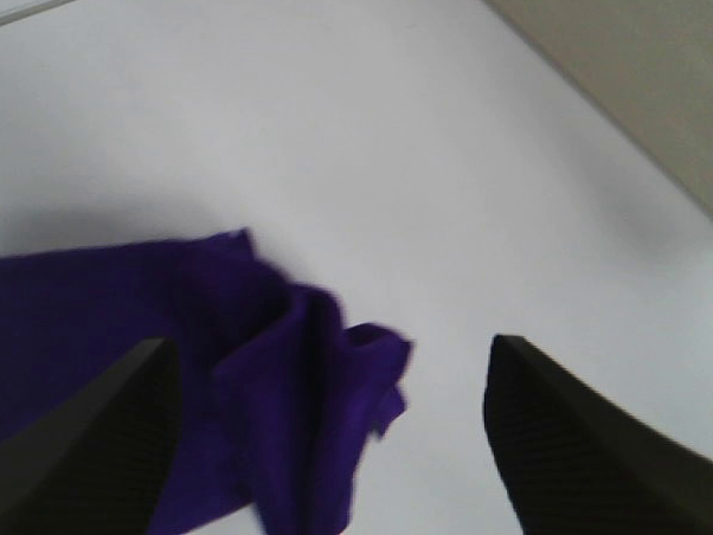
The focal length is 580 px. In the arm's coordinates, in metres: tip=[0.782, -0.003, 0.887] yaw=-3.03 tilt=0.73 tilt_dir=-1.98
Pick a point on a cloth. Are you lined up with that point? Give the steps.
Cloth: pixel (288, 392)
Going straight down, the gripper lands at: (178, 378)
Gap right in the image ≈ 0.051 m
Gap up in the image ≈ -0.007 m
Image right, in the arm's axes = (cos(yaw), sin(yaw)) = (cos(-3.03), sin(-3.03)) = (-0.994, -0.111)
Image up, in the arm's axes = (-sin(yaw), cos(yaw)) = (0.111, -0.994)
Move = gap right * image right + gap up * image up = 0.051 * (-0.994, -0.111) + (-0.007) * (0.111, -0.994) = (-0.051, 0.001) m
New position = tip + move = (0.782, -0.003) + (-0.051, 0.001) = (0.731, -0.002) m
Length of the move = sqrt((-0.051)^2 + 0.001^2) = 0.051 m
Lined up (within 0.02 m)? 0.051 >= 0.02, so no
